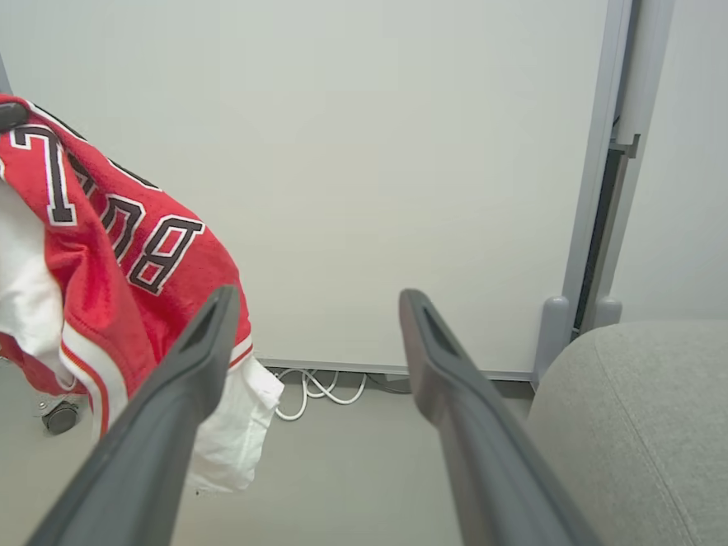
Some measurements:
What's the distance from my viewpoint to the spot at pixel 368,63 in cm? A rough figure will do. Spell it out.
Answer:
sixty centimetres
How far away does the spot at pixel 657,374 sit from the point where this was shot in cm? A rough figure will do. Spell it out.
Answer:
thirty-seven centimetres
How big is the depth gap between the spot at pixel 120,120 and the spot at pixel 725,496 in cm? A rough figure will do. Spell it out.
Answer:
forty-one centimetres
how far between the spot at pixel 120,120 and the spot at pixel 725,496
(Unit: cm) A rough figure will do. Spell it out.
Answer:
eighty-seven centimetres
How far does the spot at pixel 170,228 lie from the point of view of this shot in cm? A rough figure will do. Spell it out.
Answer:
twenty-three centimetres
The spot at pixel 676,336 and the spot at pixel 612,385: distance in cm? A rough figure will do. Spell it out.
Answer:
ten centimetres
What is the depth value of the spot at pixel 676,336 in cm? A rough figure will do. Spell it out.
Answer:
forty-one centimetres
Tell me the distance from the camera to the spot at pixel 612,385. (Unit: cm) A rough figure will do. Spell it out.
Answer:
thirty-eight centimetres
